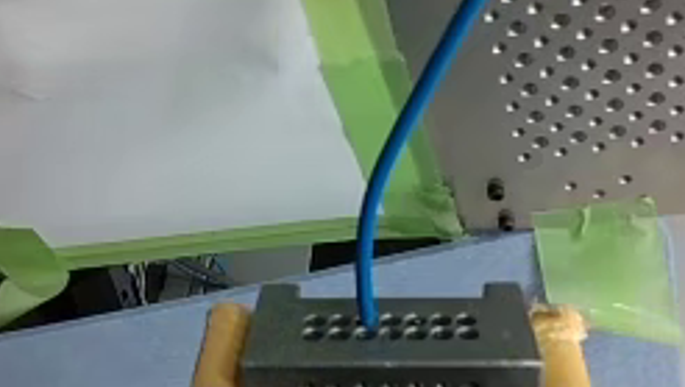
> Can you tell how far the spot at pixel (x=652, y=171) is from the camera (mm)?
The spot at pixel (x=652, y=171) sits 450 mm from the camera.
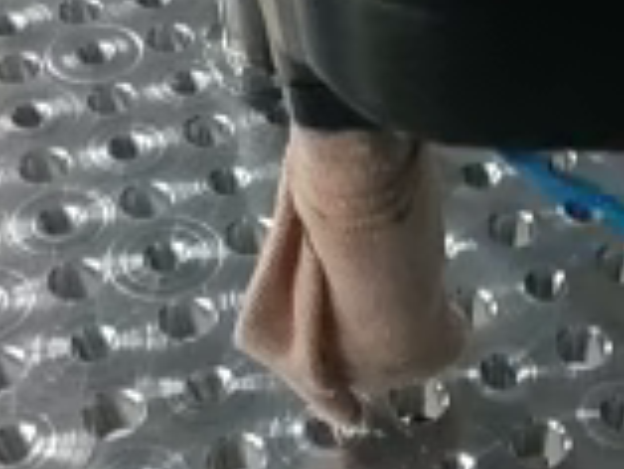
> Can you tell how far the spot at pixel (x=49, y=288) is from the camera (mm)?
The spot at pixel (x=49, y=288) sits 207 mm from the camera.
